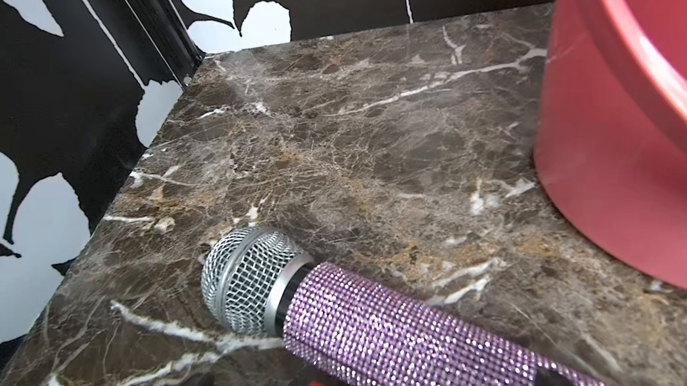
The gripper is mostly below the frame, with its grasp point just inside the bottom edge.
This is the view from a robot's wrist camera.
Question: From the wrist camera view, how far is the glittery microphone @ <414, 351> from the fingertips? Roughly is fine. Tell me briefly.
Answer: Around 28 millimeters, I'd say.

